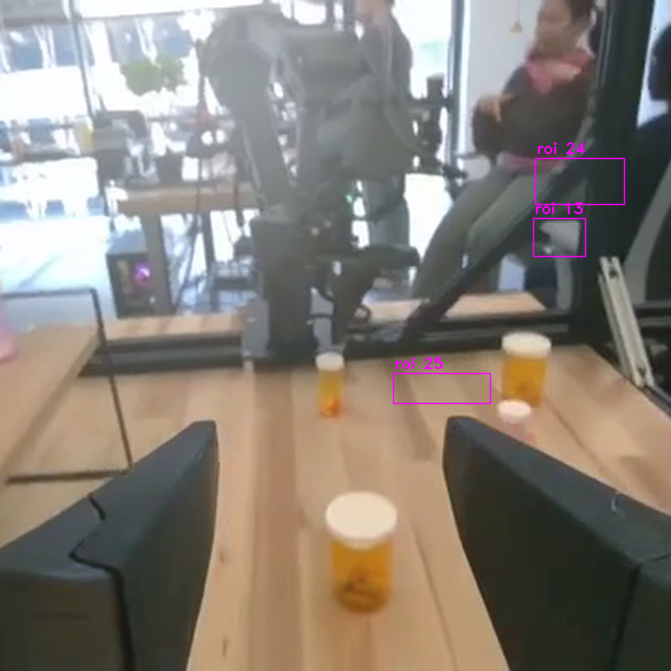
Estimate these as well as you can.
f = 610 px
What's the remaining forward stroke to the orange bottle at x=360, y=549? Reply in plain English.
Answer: 21.5 cm ahead.
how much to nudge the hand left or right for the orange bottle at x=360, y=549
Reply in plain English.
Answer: 4.3 cm right to line up with the orange bottle at x=360, y=549.
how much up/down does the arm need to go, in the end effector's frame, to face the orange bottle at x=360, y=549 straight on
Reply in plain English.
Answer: Offset is 19.7 cm down.
